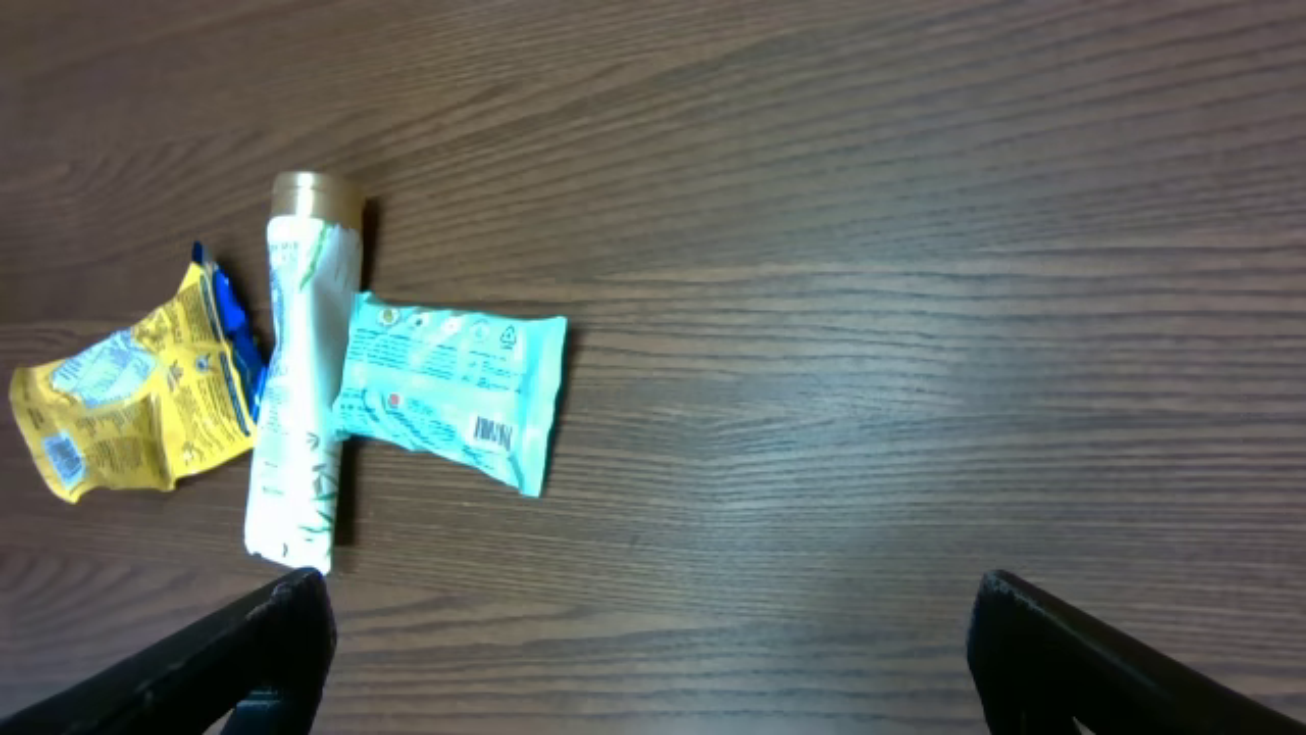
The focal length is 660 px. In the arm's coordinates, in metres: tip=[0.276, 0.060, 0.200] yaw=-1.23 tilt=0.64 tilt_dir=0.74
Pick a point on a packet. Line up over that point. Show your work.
Packet: at (451, 380)
Where the gripper would land: (784, 514)
Gap right in the picture ≈ -0.160 m
Gap up in the picture ≈ 0.063 m
Picture right, in the arm's axes = (cos(yaw), sin(yaw)) = (cos(-1.23), sin(-1.23)) = (0.334, -0.942)
Picture up, in the arm's axes = (-sin(yaw), cos(yaw)) = (0.942, 0.334)
Move = gap right × picture right + gap up × picture up = -0.160 × (0.334, -0.942) + 0.063 × (0.942, 0.334) = (0.006, 0.172) m
Target = tip + move = (0.276, 0.060) + (0.006, 0.172) = (0.282, 0.232) m
Distance to move = √(0.006² + 0.172²) = 0.172 m
Lined up to begin with (within 0.02 m)? 0.172 ≥ 0.02, so no
